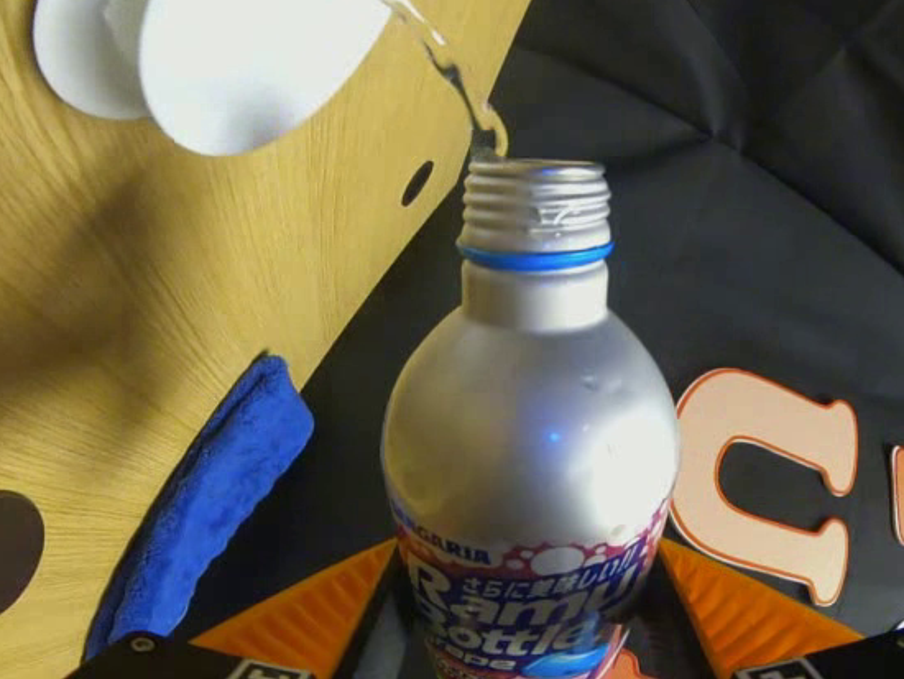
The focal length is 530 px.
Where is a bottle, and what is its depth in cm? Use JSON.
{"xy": [530, 466], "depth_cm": 8.3}
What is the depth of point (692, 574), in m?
0.11
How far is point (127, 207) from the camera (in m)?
0.16
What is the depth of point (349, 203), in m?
0.39
